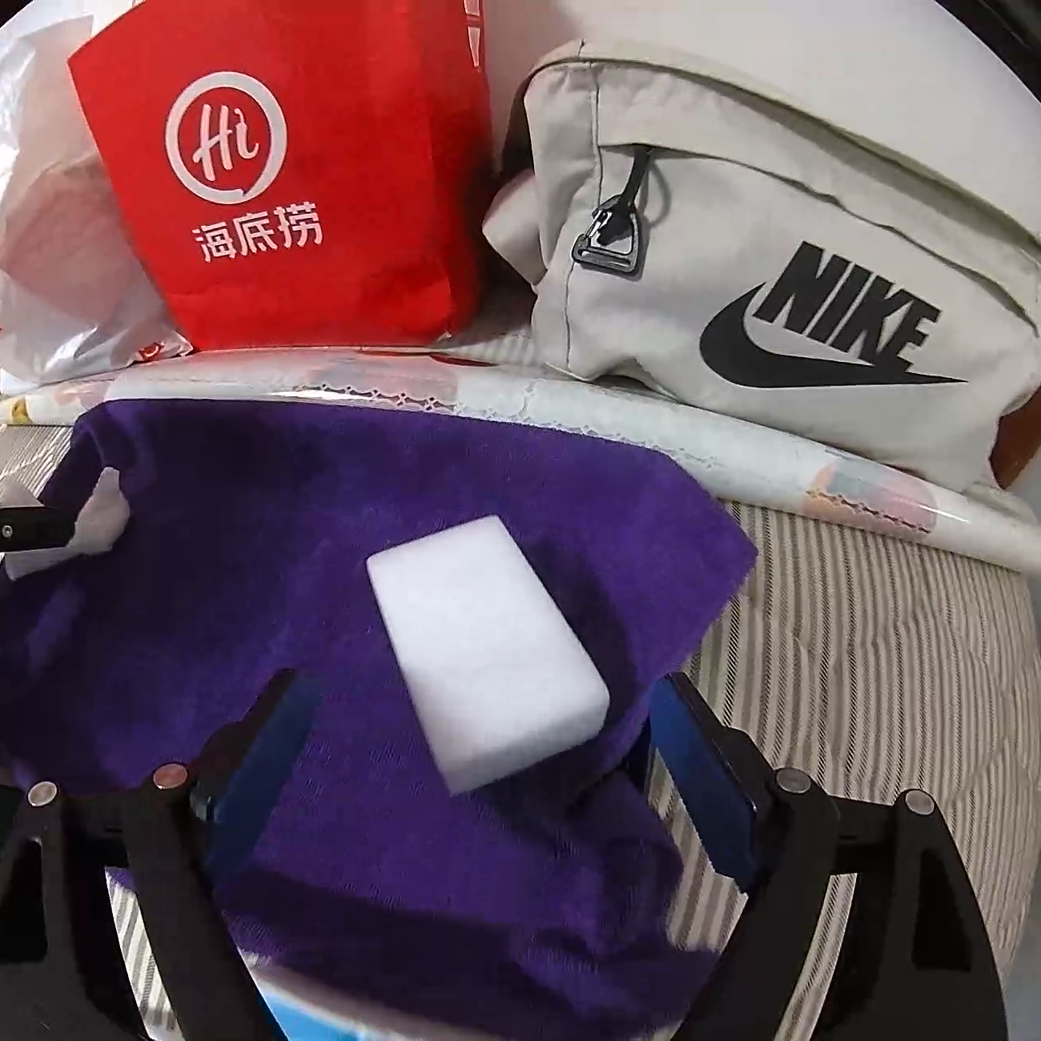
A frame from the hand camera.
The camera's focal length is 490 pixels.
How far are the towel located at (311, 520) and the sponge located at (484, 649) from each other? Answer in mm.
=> 117 millimetres
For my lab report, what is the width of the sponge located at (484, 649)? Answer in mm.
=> 50 millimetres
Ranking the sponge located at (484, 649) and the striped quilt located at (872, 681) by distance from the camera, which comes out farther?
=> the striped quilt
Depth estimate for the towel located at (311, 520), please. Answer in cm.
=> 21.5 centimetres
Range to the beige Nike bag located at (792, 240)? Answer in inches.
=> 5.7 inches
